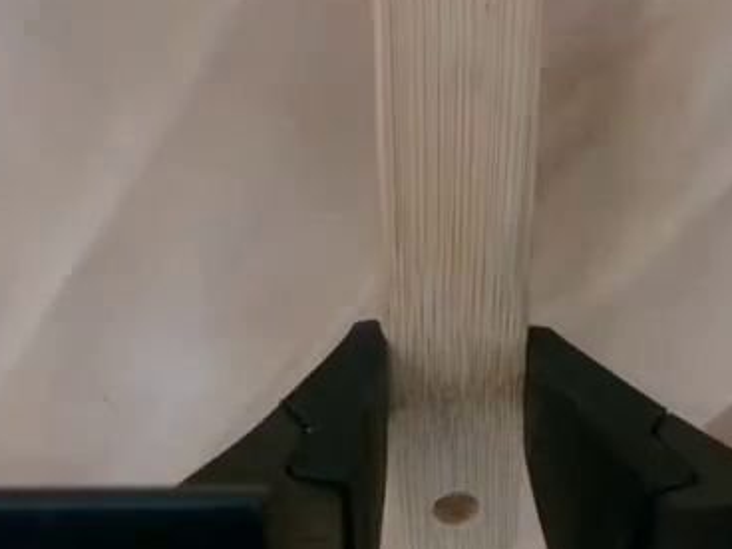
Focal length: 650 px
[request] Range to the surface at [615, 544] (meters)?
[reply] 0.067 m.
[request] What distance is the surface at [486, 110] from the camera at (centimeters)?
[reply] 8.7 cm.
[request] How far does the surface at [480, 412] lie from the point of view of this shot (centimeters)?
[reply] 10.2 cm.
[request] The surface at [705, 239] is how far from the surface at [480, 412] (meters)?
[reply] 0.059 m.
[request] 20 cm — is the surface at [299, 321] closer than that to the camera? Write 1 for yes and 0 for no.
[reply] 1
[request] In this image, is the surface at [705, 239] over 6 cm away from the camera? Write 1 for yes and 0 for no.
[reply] 1
